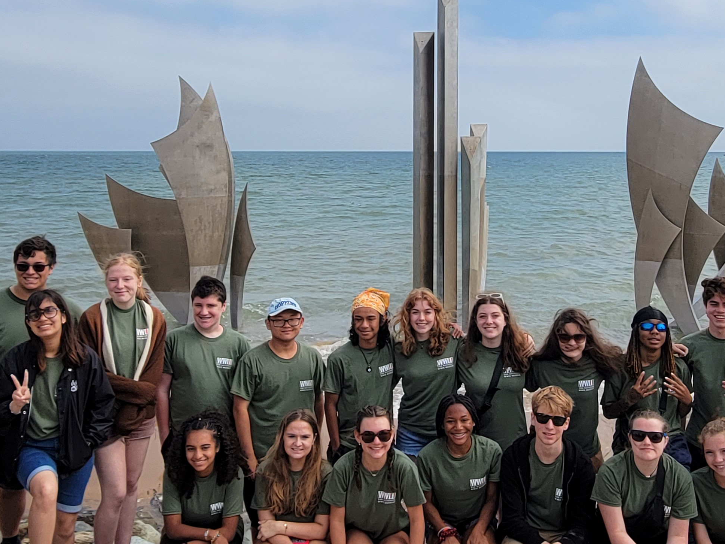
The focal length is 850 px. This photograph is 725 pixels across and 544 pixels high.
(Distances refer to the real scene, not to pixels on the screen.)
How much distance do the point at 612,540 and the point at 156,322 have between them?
194cm

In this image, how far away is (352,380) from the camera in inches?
145

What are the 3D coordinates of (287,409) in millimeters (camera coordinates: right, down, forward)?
(-317, 584, 3672)

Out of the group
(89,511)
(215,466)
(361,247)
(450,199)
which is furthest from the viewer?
(361,247)

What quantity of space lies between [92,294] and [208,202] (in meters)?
5.20

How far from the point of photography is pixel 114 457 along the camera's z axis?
3.40m

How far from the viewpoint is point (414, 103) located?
668cm

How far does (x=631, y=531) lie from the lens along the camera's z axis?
10.3ft

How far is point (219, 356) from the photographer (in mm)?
3698

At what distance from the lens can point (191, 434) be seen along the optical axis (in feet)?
10.6

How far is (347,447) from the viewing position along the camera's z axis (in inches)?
147

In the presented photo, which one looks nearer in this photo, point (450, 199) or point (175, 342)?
point (175, 342)

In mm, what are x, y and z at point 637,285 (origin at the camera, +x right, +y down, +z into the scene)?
(2406, 115, 7318)

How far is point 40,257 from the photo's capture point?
11.6 feet

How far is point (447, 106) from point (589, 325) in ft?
10.9

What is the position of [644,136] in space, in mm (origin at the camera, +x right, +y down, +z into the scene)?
(2401, -1154, 7057)

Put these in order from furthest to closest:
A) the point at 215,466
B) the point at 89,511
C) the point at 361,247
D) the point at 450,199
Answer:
the point at 361,247 → the point at 450,199 → the point at 89,511 → the point at 215,466

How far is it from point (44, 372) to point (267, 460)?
90 centimetres

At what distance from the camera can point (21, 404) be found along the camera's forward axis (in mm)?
3171

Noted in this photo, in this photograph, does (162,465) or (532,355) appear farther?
(162,465)

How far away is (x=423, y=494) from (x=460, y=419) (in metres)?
0.31

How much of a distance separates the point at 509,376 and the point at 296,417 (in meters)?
0.98

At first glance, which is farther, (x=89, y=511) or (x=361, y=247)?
(x=361, y=247)
